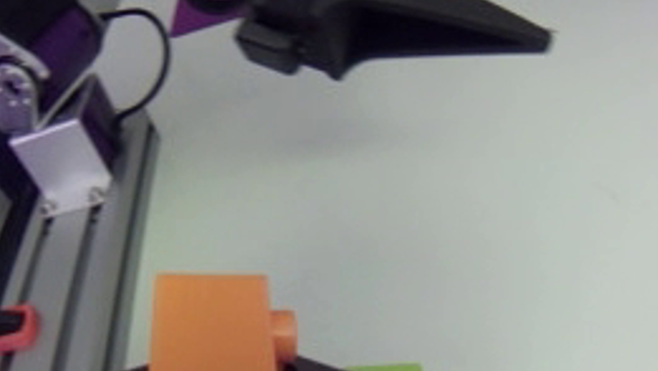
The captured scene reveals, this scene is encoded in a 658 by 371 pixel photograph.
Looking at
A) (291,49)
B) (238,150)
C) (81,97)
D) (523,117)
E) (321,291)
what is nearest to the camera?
(291,49)

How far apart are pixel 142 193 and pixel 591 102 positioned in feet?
1.137

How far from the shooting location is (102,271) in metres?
0.323

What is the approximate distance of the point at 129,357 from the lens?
1.040 ft

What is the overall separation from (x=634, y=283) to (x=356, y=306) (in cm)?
16.0

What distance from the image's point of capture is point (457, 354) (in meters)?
0.281

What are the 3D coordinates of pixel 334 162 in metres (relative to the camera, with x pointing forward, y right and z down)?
(0.412, 0.004, -0.016)

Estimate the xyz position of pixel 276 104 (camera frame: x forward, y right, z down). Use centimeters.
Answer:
(48.3, -4.4, -6.9)

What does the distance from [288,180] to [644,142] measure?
0.258 metres

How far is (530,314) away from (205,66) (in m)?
0.405

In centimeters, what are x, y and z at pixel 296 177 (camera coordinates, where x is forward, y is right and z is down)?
(40.7, -2.3, -0.5)

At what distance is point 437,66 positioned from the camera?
1.560 feet

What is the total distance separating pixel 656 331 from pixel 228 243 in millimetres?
269

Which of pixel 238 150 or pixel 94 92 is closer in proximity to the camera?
pixel 94 92

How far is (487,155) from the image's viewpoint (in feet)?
1.260

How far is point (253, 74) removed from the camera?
53.0 centimetres

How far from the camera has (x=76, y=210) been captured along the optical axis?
14.49 inches

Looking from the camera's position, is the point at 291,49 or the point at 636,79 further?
the point at 636,79

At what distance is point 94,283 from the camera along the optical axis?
316 millimetres

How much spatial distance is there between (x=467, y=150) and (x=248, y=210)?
15.8cm

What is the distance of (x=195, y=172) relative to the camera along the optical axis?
1.429ft

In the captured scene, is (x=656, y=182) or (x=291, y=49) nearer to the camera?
(x=291, y=49)

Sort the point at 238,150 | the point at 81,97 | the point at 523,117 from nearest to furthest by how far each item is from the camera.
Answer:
the point at 81,97 < the point at 523,117 < the point at 238,150
